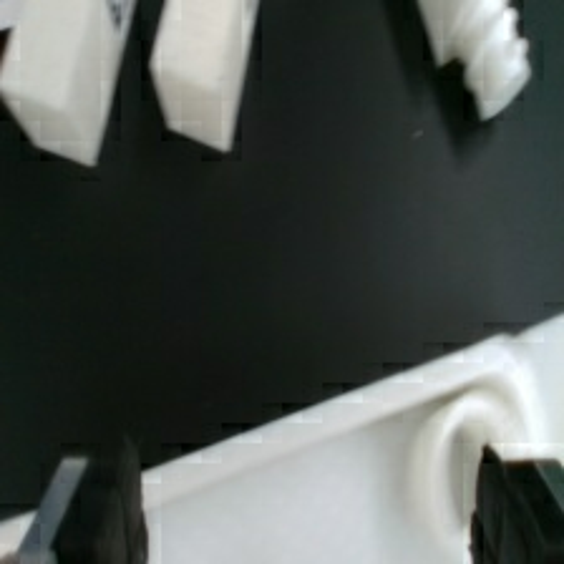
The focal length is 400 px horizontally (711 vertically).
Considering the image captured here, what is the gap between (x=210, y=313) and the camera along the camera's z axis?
18.2 centimetres

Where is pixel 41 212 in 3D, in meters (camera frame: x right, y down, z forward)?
(-0.116, -0.017, 0.189)

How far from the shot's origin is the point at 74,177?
19.2 cm

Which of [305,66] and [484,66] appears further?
[305,66]

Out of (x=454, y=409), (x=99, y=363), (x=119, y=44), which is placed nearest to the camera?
(x=454, y=409)

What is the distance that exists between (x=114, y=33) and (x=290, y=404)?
133 mm

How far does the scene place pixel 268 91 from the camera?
0.20 meters

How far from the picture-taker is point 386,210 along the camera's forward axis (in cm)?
19.2

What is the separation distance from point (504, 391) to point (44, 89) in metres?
0.20

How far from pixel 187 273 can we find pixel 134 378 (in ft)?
0.12

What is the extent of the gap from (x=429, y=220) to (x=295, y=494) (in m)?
0.10

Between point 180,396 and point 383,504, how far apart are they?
0.09 m

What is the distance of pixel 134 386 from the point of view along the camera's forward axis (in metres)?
0.18

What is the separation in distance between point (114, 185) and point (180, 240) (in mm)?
36

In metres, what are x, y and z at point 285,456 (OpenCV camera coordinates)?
(0.000, 0.043, 0.171)

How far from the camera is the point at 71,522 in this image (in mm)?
68

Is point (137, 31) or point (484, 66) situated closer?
point (484, 66)

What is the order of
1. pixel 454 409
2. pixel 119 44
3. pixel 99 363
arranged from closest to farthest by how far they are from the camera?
pixel 454 409, pixel 99 363, pixel 119 44

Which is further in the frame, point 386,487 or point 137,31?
point 137,31

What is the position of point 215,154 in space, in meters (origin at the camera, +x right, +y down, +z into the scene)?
(-0.035, -0.034, 0.195)

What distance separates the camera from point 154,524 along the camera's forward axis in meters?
0.17

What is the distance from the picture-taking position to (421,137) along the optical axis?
0.652 feet

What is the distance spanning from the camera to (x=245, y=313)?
0.599 feet
